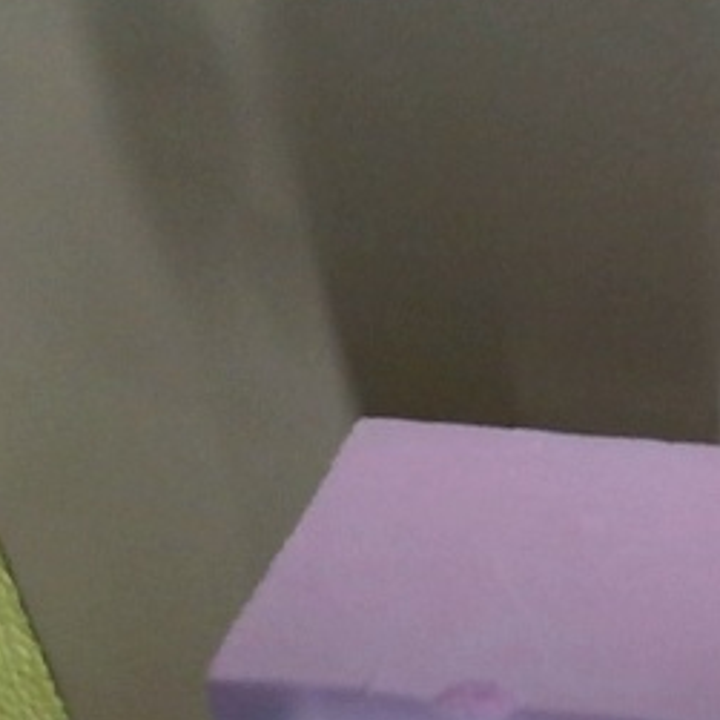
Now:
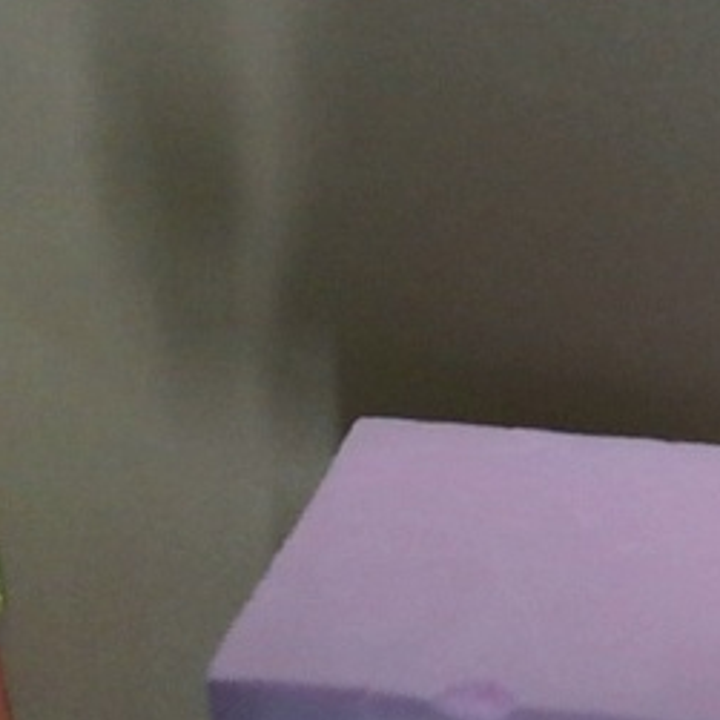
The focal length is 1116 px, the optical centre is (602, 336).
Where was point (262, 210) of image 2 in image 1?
[193, 378]
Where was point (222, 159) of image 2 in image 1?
[153, 344]
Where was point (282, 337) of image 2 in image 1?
[232, 473]
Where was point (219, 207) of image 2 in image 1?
[160, 382]
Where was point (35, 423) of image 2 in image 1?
[61, 573]
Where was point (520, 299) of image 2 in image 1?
[406, 411]
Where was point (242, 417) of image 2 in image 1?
[217, 541]
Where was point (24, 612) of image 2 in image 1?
out of view
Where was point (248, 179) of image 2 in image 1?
[176, 356]
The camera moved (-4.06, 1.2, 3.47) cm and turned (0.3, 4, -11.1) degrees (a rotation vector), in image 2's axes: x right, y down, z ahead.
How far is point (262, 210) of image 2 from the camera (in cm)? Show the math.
In image 1: (193, 378)
Lens distortion: small
Corrected for the turn = (193, 378) rotated by (-0.3, -4, 11.1) degrees = (102, 296)
Disparity in x = 102 - 262 = -160 px
Pixels from centre = 102 - 602 = -500 px
Depth = (focal length * move right - pixels from centre * move ahead) / disparity = (1116 * (-4.06) - (-500) * 3.47) / (-160) = (-4530.96 - (-1735)) / (-160) = -2795.96 / (-160) = 17.5 cm
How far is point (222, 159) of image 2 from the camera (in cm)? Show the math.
In image 1: (153, 344)
Lens distortion: small
Corrected for the turn = (153, 344) rotated by (-0.3, -4, 11.1) degrees = (67, 253)
Disparity in x = 67 - 222 = -155 px
Pixels from centre = 67 - 602 = -535 px
Depth = (focal length * move right - pixels from centre * move ahead) / disparity = (1116 * (-4.06) - (-535) * 3.47) / (-155) = (-4530.96 - (-1856.45)) / (-155) = -2674.51 / (-155) = 17.3 cm
